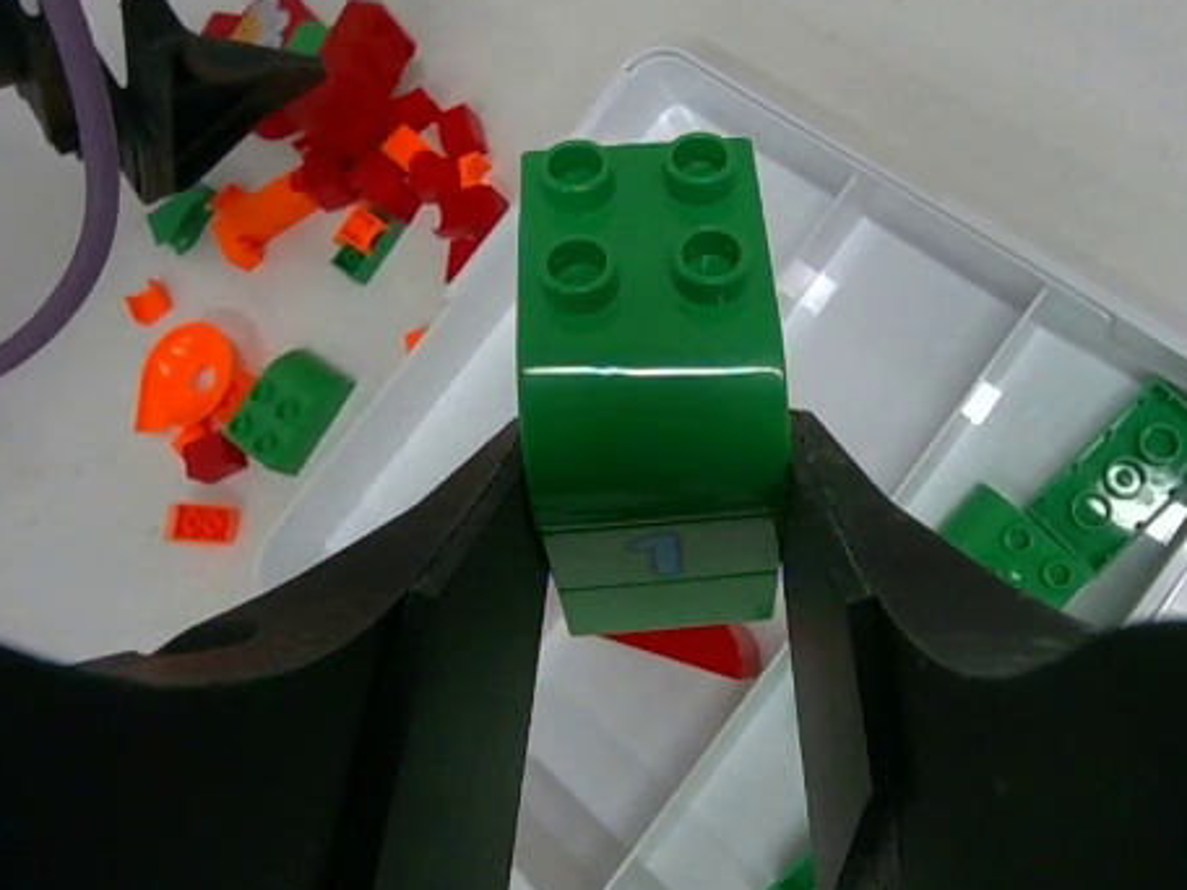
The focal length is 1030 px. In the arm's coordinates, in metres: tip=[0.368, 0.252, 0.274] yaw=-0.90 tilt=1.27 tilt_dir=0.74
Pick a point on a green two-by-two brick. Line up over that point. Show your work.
Green two-by-two brick: at (649, 310)
Where the gripper would land: (669, 436)
Offset right in the image ≈ 0.005 m
Offset up in the image ≈ 0.008 m
Image right, in the arm's axes = (cos(yaw), sin(yaw)) = (cos(-0.90), sin(-0.90)) = (0.622, -0.783)
Image up, in the arm's axes = (-sin(yaw), cos(yaw)) = (0.783, 0.622)
Move = offset right * image right + offset up * image up = 0.005 * (0.622, -0.783) + 0.008 * (0.783, 0.622) = (0.009, 0.001) m
Goal = tip + move = (0.368, 0.252) + (0.009, 0.001) = (0.377, 0.253) m
Length of the move = sqrt(0.009^2 + 0.001^2) = 0.009 m
Lined up already (within 0.02 m)? 0.009 < 0.02, so yes
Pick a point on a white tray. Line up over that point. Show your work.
White tray: at (649, 76)
Where the gripper would land: (669, 436)
Offset right in the image ≈ -0.064 m
Offset up in the image ≈ 0.207 m
Image right, in the arm's axes = (cos(yaw), sin(yaw)) = (cos(-0.90), sin(-0.90)) = (0.622, -0.783)
Image up, in the arm's axes = (-sin(yaw), cos(yaw)) = (0.783, 0.622)
Move = offset right * image right + offset up * image up = -0.064 * (0.622, -0.783) + 0.207 * (0.783, 0.622) = (0.122, 0.179) m
Goal = tip + move = (0.368, 0.252) + (0.122, 0.179) = (0.490, 0.431) m
Length of the move = sqrt(0.122^2 + 0.179^2) = 0.217 m
Lined up already (within 0.02 m)? 0.217 >= 0.02, so no
